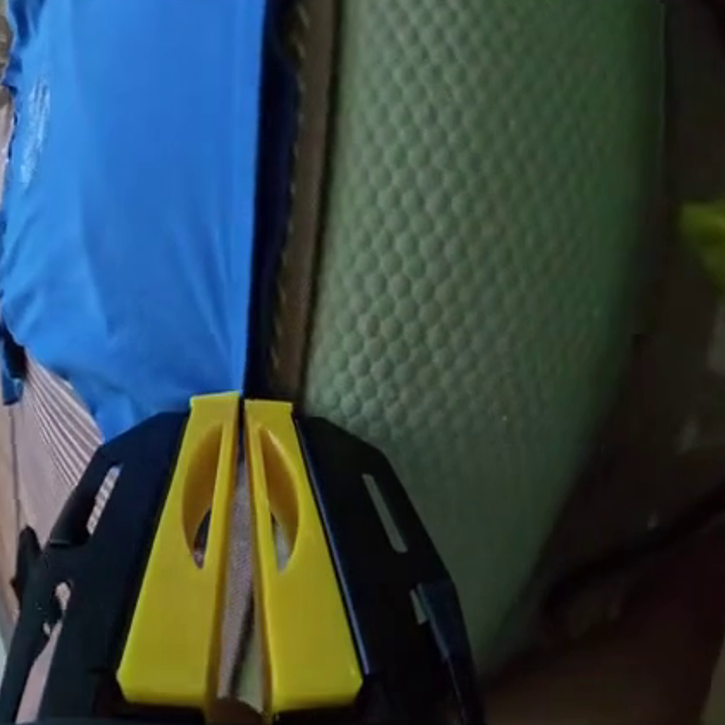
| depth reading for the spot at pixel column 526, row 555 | 251 mm |
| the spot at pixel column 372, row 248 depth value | 199 mm |
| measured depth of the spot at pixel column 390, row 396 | 206 mm |
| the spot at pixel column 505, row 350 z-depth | 205 mm |
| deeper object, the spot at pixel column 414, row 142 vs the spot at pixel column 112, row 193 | the spot at pixel column 112, row 193 |
